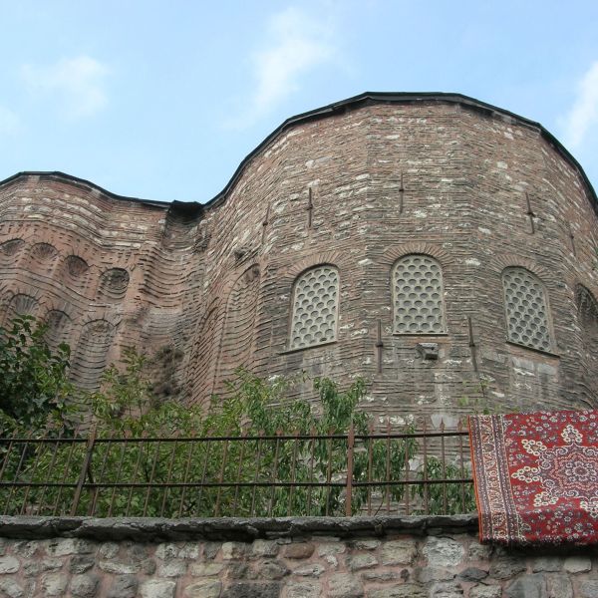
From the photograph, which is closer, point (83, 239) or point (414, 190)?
point (414, 190)

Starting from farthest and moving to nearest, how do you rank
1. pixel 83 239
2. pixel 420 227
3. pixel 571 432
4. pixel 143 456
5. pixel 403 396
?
pixel 83 239 → pixel 420 227 → pixel 403 396 → pixel 143 456 → pixel 571 432

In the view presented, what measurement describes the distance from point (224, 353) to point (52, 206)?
6.48m

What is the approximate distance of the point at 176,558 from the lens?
6.27 m

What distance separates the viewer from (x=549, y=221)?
14.1 metres

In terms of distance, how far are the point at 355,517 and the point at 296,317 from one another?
272 inches

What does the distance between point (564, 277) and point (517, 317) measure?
1.33 metres

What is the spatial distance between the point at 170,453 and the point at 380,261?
228 inches

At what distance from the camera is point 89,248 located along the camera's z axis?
699 inches

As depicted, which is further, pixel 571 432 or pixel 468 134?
pixel 468 134

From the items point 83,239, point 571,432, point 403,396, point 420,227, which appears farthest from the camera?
point 83,239

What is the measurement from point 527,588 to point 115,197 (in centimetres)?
1500

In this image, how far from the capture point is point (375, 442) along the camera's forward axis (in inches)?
341

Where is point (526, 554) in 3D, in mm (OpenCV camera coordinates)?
(1548, 1737, 5863)

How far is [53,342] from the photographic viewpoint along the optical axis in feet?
53.4

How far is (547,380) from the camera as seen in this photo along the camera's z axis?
11797 mm

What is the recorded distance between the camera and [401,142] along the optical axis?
14.7 m

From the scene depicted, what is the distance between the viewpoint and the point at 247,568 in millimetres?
6141

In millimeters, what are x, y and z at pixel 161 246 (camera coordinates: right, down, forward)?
(-2899, -1107, 18250)

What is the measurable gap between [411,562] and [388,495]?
1.78 ft

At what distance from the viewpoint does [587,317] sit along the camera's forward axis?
45.0 feet

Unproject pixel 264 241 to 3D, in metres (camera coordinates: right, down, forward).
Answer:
(-0.58, -0.96, 14.44)
